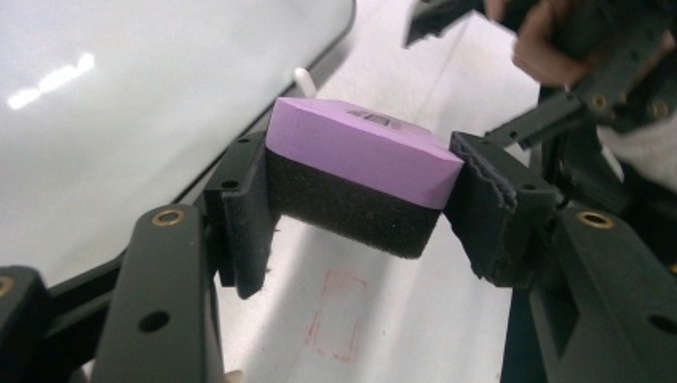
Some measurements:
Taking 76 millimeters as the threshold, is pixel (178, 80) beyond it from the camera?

yes

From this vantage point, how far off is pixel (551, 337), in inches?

2.8 inches

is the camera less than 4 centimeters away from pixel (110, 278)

no

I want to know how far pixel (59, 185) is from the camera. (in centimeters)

12.3 centimeters

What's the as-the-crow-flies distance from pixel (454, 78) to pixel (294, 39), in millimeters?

185 millimeters

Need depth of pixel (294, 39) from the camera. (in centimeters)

22.6 centimeters

